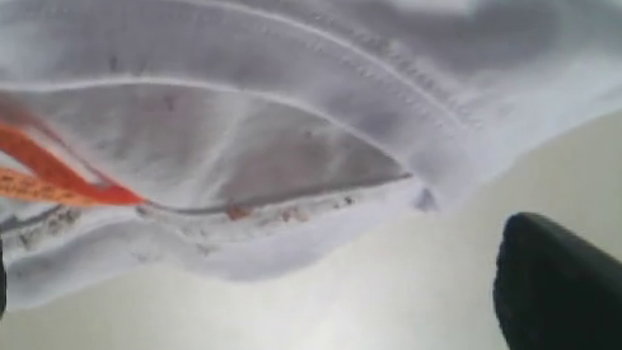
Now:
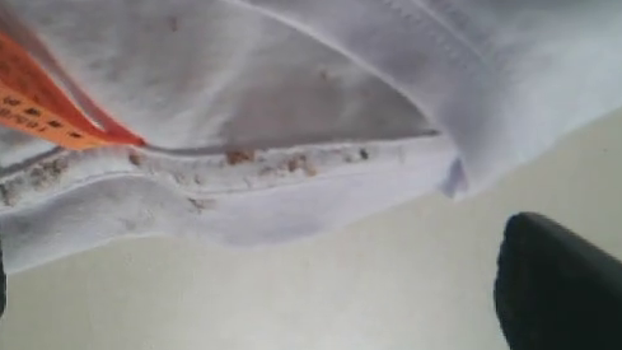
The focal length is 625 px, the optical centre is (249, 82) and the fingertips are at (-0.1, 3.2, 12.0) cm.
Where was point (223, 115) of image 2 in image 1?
[222, 179]
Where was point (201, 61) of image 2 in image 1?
[198, 136]
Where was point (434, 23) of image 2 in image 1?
[403, 85]
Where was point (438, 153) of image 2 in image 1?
[412, 189]
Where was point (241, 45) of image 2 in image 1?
[232, 117]
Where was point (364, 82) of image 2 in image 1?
[344, 137]
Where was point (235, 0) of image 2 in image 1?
[224, 87]
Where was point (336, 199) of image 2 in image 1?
[326, 235]
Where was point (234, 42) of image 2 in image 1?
[226, 115]
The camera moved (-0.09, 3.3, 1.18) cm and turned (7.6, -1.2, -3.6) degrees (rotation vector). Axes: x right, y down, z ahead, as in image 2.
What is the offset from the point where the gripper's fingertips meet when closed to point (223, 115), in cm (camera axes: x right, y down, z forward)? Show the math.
Match in image 1: (222, 179)
Lens distortion: small
Without the rotation = (222, 179) rotated by (-7.6, 1.2, 3.6) degrees = (226, 264)
Shift in y = 264 - 115 = 149 px
Pixels from centre = 264 - 82 = 182 px
Depth = (focal length * move down - pixels from centre * move ahead) / shift = (625 * 3.3 - 182 * 1.18) / 149 = (2062.5 - 214.76) / 149 = 1847.74 / 149 = 12.4 cm
Right of the camera = (x - centre x) * depth / focal length = (223 - 249) * 12.4 / 625 = -0.5 cm
Down from the camera = (y - centre y) * depth / focal length = (115 - 82) * 12.4 / 625 = 0.7 cm
From the fingertips = (right, down, depth) - fingertips = (-0.5, 0.7, 12.4) - (-0.1, 3.2, 12.0) = (-0.4, -2.5, 0.4) cm
If I closed now, would that point be between the fingertips? no
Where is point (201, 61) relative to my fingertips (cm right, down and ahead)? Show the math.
Match in image 1: (198, 136)
Lens distortion: small
Without the rotation = (198, 136) rotated by (-7.6, 1.2, 3.6) degrees = (204, 218)
Shift in y = 218 - 61 = 157 px
Pixels from centre = 218 - 82 = 136 px
Depth = (focal length * move down - pixels from centre * move ahead) / shift = (625 * 3.3 - 136 * 1.18) / 157 = (2062.5 - 160.48) / 157 = 1902.02 / 157 = 12.1 cm
Right of the camera = (x - centre x) * depth / focal length = (201 - 249) * 12.1 / 625 = -0.9 cm
Down from the camera = (y - centre y) * depth / focal length = (61 - 82) * 12.1 / 625 = -0.4 cm
From the fingertips = (right, down, depth) - fingertips = (-0.9, -0.4, 12.1) - (-0.1, 3.2, 12.0) = (-0.8, -3.6, 0.1) cm
If I closed now, would that point be between the fingertips? no
